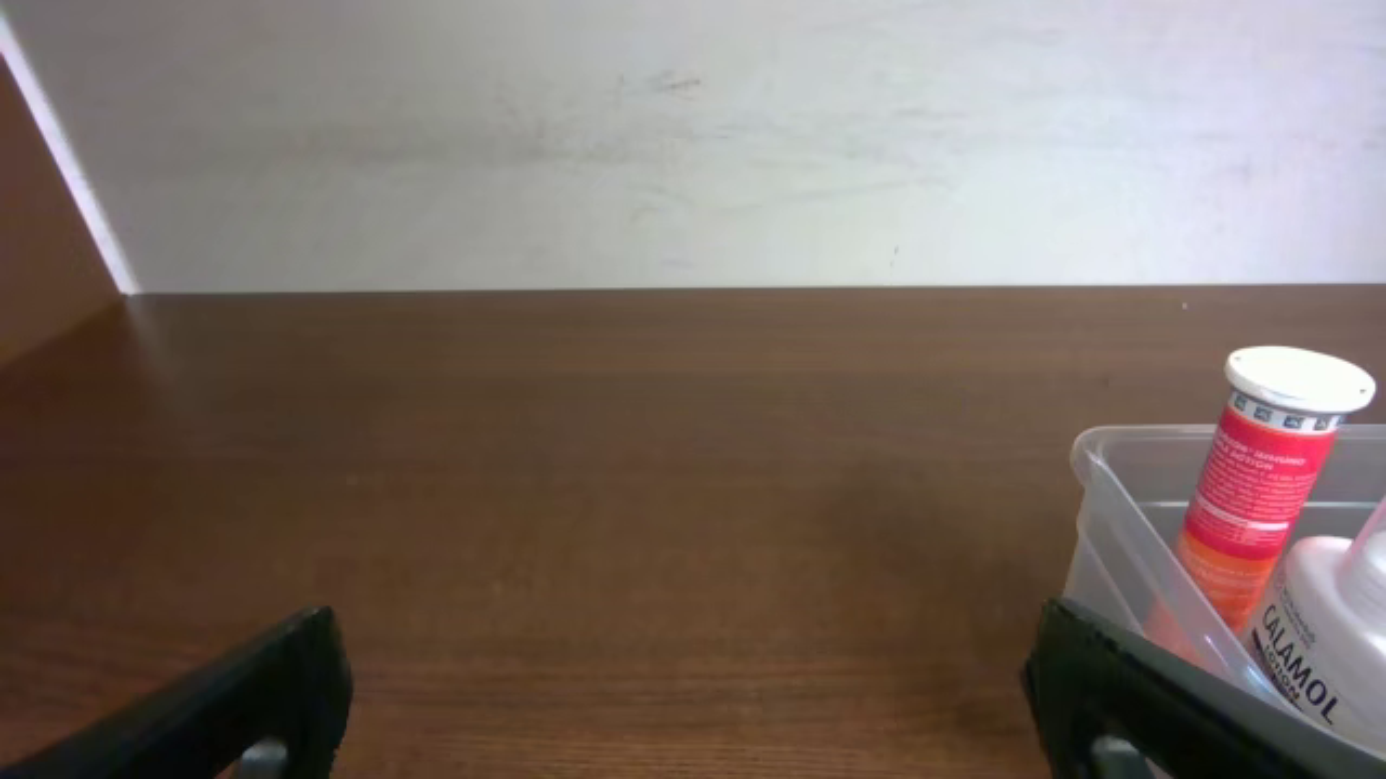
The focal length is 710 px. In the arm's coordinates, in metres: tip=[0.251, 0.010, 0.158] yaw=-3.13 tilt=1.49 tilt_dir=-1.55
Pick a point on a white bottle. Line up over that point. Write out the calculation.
White bottle: at (1315, 626)
Spot straight below the gripper: below the picture
Gap right in the picture ≈ 0.170 m
Gap up in the picture ≈ 0.068 m
Picture right, in the arm's axes = (cos(yaw), sin(yaw)) = (cos(-3.13), sin(-3.13)) = (-1.000, -0.012)
Picture up, in the arm's axes = (-sin(yaw), cos(yaw)) = (0.012, -1.000)
Move = gap right × picture right + gap up × picture up = 0.170 × (-1.000, -0.012) + 0.068 × (0.012, -1.000) = (-0.169, -0.070) m
Goal = tip + move = (0.251, 0.010) + (-0.169, -0.070) = (0.082, -0.060) m
Length of the move = √((-0.169)² + (-0.070)²) = 0.183 m
Lined up before the move (within 0.02 m)? 0.183 ≥ 0.02, so no
